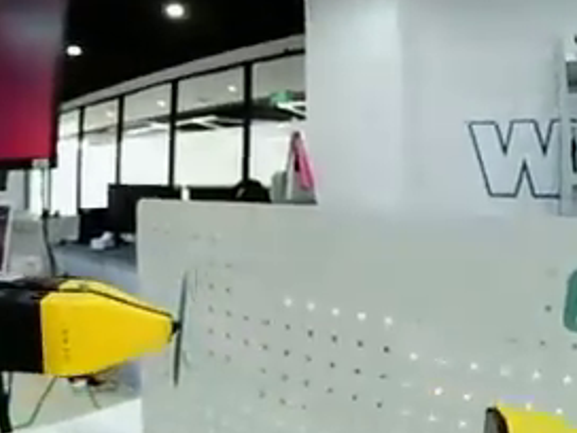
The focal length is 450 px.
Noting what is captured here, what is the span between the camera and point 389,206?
2.634 meters

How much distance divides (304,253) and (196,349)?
19.2cm

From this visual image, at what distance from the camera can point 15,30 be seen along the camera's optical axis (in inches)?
23.87

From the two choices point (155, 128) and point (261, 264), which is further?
point (155, 128)

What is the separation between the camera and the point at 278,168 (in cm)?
393.0

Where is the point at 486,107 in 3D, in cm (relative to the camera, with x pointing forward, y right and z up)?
(250.0, 122.5, 65.2)

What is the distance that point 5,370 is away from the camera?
0.384 ft

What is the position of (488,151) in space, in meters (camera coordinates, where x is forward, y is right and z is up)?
(2.509, 1.221, 0.380)

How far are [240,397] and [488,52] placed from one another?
2691 mm

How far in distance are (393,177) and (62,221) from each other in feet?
12.794

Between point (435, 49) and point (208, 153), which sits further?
point (208, 153)

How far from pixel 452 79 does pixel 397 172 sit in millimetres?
721

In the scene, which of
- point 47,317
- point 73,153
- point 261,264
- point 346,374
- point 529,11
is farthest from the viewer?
point 73,153

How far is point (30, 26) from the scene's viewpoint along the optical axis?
1.979 ft

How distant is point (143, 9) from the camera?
3882 mm

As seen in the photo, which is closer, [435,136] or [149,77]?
[435,136]

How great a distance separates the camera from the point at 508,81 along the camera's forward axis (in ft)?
7.913

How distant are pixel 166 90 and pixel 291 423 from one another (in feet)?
15.883

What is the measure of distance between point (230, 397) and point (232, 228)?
0.621 ft

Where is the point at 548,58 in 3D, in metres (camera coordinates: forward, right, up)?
(2.255, 1.590, 0.923)

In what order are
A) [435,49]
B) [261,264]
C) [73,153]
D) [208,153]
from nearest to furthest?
[261,264]
[435,49]
[208,153]
[73,153]

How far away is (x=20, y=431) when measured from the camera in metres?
0.553

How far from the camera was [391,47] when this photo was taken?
2581 millimetres
